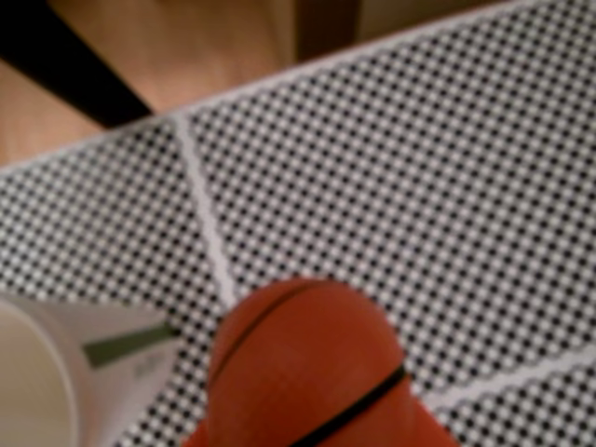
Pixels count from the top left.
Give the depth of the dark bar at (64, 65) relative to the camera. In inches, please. 6.2 inches.
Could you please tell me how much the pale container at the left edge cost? I'm sorry, but its price can't be told from the photo.
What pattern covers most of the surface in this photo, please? Small black and white checks
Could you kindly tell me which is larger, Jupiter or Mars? Jupiter is much larger than Mars.
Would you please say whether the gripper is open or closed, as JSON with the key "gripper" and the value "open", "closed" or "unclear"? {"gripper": "unclear"}
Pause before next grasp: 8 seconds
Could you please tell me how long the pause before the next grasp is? 8 seconds
